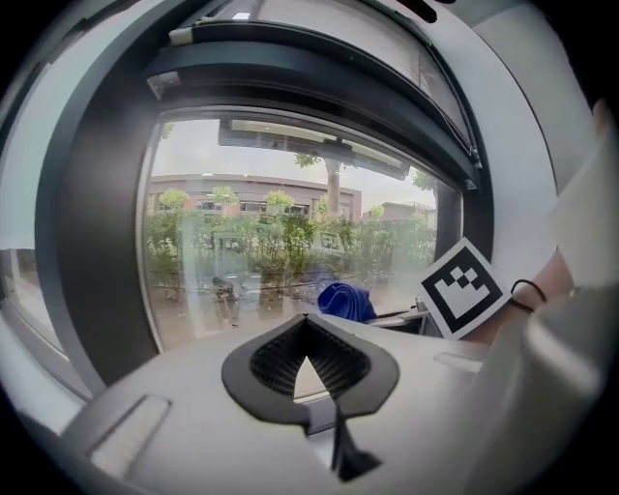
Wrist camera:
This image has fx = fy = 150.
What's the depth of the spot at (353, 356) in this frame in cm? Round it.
6 centimeters
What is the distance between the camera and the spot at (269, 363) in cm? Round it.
6 centimeters
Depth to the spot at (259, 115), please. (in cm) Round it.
18 centimeters
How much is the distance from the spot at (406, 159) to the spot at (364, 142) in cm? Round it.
12 centimeters
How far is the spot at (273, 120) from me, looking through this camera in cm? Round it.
20 centimeters
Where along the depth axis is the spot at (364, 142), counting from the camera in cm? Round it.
25 centimeters
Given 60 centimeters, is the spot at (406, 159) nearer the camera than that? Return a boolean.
true
